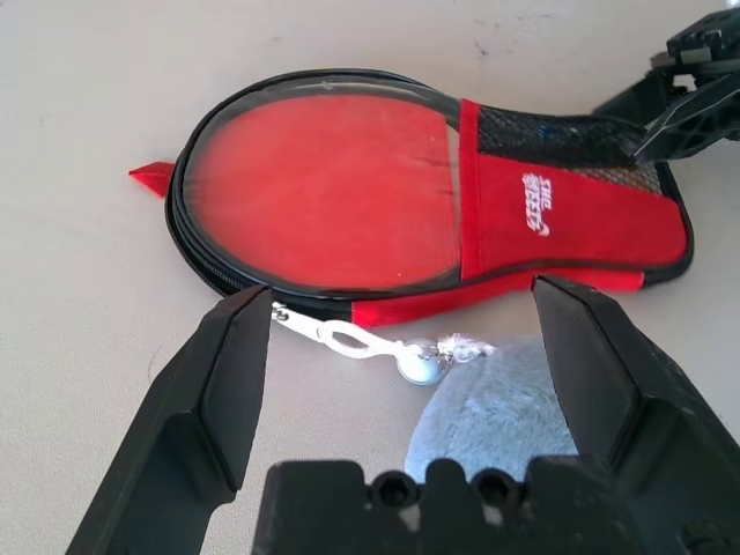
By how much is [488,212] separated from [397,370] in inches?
4.05

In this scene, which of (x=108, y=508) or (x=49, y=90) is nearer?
(x=108, y=508)

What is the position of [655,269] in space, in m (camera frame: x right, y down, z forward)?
(0.155, -0.006, 0.246)

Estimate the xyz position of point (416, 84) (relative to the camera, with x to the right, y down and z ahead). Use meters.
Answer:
(0.032, -0.137, 0.316)

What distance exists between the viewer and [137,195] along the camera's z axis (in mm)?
254

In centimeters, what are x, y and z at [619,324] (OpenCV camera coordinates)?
(4.9, 0.8, 8.9)

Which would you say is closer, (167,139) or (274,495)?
(274,495)

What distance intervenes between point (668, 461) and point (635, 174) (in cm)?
25.4

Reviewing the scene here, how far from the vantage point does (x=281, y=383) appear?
207 millimetres

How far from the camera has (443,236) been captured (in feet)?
0.81

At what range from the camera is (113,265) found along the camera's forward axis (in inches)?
8.96

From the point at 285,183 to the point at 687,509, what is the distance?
235 millimetres

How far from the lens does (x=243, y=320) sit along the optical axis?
0.10 metres

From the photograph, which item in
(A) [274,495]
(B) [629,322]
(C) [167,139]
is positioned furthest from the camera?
(C) [167,139]

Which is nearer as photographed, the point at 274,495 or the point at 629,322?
the point at 274,495

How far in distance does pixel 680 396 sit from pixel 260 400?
0.09 metres

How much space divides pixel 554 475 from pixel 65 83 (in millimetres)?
362

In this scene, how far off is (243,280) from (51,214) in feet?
0.37

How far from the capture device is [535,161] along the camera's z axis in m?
0.28

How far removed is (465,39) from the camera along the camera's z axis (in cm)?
39.1

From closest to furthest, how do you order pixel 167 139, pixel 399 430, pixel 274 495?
pixel 274 495
pixel 399 430
pixel 167 139

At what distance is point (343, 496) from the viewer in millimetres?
60

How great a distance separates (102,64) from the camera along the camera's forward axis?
0.31 meters
